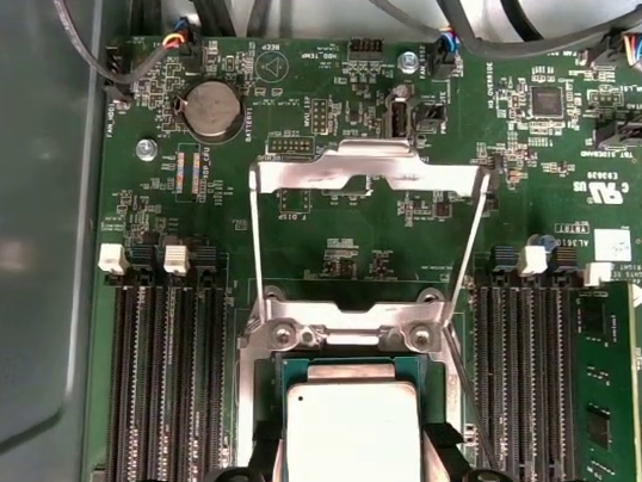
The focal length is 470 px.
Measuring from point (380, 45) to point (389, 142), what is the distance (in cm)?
7.3

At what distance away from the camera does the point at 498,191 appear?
0.17m

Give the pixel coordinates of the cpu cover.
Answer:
(369, 162)

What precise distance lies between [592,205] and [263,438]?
13.9 centimetres

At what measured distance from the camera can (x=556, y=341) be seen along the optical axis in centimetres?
16.1

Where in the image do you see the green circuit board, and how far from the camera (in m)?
(331, 90), 0.173 m

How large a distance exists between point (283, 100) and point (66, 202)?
82 mm

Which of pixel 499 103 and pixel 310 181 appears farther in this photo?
pixel 499 103

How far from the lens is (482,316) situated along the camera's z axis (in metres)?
0.16

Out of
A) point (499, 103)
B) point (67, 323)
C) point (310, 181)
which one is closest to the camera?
point (310, 181)

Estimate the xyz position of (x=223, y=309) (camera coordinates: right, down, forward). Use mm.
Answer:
(-33, 24, 162)

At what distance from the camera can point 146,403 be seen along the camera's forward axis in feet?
0.52

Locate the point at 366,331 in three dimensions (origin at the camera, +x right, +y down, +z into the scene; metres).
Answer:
(0.015, 0.030, 0.158)

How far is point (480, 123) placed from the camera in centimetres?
17.3

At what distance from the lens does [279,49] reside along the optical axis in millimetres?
175

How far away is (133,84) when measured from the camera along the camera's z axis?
0.564 ft

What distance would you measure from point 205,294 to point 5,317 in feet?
0.19

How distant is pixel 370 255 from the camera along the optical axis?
16.7 cm

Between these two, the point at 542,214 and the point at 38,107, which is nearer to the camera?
the point at 38,107
